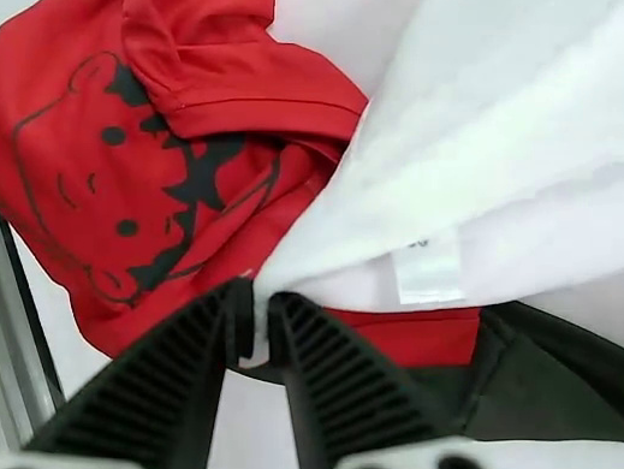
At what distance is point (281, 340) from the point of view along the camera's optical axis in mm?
116

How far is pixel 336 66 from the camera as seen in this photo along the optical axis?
10.38 inches

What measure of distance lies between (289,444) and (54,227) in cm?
18.5

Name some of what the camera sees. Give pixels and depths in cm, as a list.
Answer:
- red shirt (129, 171): 24.5 cm

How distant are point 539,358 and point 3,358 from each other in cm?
38.7

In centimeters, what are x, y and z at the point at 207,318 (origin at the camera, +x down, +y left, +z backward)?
(1.8, 2.2, -11.6)

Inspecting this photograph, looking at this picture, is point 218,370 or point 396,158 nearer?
point 218,370

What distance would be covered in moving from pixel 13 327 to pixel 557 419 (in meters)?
0.375

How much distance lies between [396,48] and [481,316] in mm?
128

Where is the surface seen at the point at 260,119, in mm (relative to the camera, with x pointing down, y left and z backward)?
(-53, 24, -246)

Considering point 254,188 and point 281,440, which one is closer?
point 254,188

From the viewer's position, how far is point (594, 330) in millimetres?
246

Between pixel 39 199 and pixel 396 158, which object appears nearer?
pixel 396 158

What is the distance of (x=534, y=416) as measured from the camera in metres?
0.251

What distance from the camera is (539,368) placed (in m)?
0.243

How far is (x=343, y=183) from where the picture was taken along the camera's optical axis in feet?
0.511

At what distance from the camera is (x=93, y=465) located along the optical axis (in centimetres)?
7.2

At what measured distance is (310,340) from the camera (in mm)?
108
